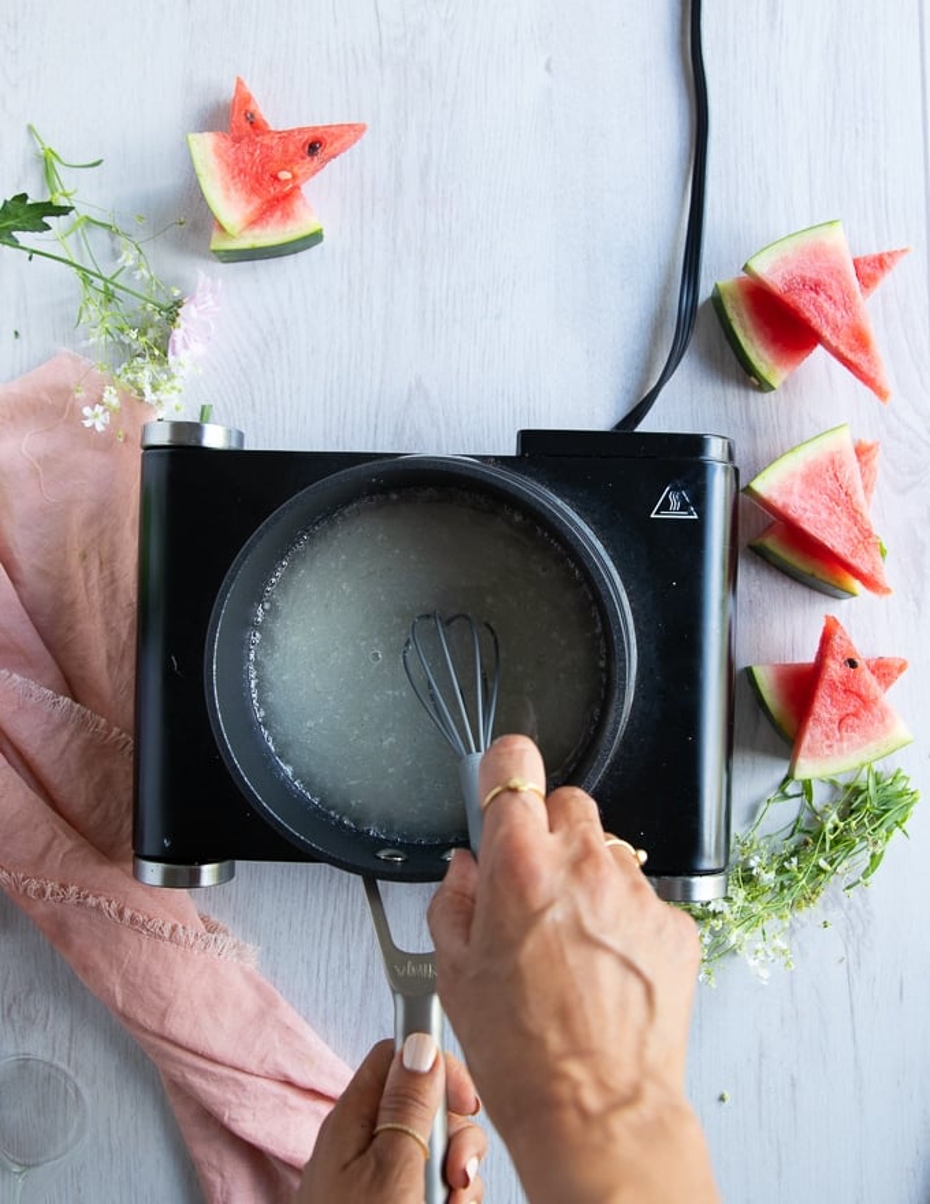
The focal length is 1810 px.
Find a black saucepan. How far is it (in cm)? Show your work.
Pixel: (242, 628)
Endpoints: (238, 784), (566, 509)
Apparent size = √((566 - 238)² + (784 - 509)²) = 428 px
Physical size ≈ 17.5 cm
Depth = focal length × physical size / apparent size = 1810 × 17.5 / 428 = 74.0 cm
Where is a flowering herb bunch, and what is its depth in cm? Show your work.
Pixel: (802, 861)
Endpoints: (703, 957), (900, 770)
Apparent size = √((900 - 703)² + (957 - 770)²) = 272 px
Physical size ≈ 12.5 cm
Depth = focal length × physical size / apparent size = 1810 × 12.5 / 272 = 83.2 cm
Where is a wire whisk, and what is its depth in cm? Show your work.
Pixel: (457, 692)
Endpoints: (435, 610), (476, 854)
Apparent size = √((476 - 435)² + (854 - 610)²) = 247 px
Physical size ≈ 10.2 cm
Depth = focal length × physical size / apparent size = 1810 × 10.2 / 247 = 74.7 cm
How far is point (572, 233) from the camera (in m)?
0.865
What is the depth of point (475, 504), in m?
0.755
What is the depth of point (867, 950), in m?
0.851
